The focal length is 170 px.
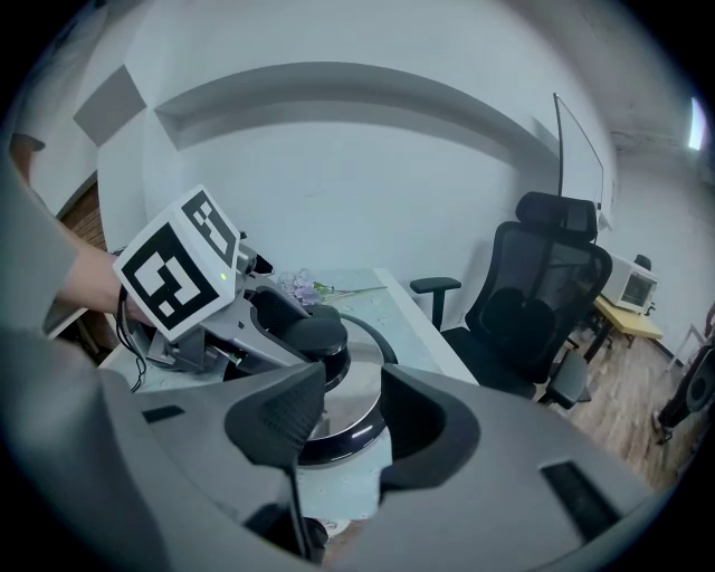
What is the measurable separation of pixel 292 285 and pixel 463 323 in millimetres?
1121

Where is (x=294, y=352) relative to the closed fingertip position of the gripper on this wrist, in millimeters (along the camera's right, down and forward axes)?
(-51, 11, 37)

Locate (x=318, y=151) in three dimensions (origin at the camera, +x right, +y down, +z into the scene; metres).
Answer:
(-0.140, -0.483, 0.517)

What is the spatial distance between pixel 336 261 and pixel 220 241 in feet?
1.992

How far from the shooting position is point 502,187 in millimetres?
677

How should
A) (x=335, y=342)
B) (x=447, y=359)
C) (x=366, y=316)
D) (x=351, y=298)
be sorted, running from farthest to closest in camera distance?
(x=351, y=298)
(x=366, y=316)
(x=447, y=359)
(x=335, y=342)

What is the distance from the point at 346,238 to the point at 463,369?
0.583m

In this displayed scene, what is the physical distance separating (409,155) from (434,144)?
138 millimetres

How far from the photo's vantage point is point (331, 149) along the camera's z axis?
0.521 metres

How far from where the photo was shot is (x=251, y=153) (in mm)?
470

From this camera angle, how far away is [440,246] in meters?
0.758

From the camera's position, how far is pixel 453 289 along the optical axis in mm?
882

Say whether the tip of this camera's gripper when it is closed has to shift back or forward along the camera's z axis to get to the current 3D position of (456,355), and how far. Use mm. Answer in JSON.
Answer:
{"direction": "forward", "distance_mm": 157}

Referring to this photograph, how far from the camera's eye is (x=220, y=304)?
8.3cm

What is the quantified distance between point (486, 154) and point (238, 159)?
1.115 meters

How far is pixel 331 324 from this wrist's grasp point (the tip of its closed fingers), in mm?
87

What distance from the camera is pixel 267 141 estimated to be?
1.524 feet

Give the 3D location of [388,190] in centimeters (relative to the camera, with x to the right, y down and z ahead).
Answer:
(12.4, -37.0, 61.8)

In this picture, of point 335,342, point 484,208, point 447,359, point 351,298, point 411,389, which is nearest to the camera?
point 411,389

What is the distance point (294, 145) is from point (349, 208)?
0.316 meters

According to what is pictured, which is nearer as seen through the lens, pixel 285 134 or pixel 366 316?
pixel 366 316

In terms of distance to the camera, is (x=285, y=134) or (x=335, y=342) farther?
(x=285, y=134)

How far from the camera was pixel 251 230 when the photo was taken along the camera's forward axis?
584mm

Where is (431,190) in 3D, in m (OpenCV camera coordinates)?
(0.323, -0.402, 0.643)

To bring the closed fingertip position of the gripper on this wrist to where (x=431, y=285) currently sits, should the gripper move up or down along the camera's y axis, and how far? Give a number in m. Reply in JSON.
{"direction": "up", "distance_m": 0.044}

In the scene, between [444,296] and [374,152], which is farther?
[444,296]

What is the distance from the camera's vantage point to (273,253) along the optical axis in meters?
0.635
